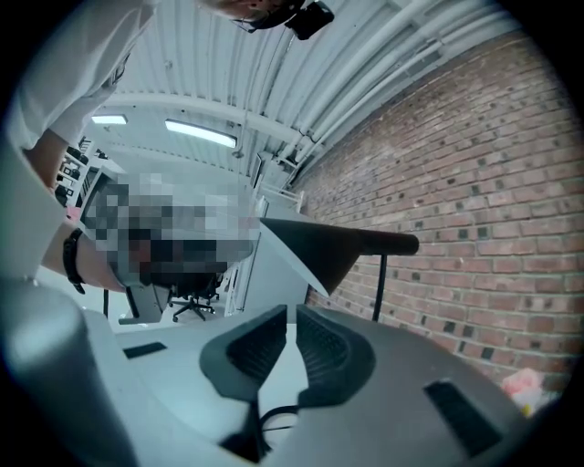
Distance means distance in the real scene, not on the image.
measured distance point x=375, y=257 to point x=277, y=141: 2.33 meters
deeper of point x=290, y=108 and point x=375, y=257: point x=290, y=108
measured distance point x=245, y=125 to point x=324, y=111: 1.08 meters
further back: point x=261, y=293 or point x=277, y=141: point x=277, y=141
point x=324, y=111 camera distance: 1.33 meters
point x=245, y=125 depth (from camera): 1.58 meters
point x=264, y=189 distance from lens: 1.71 meters
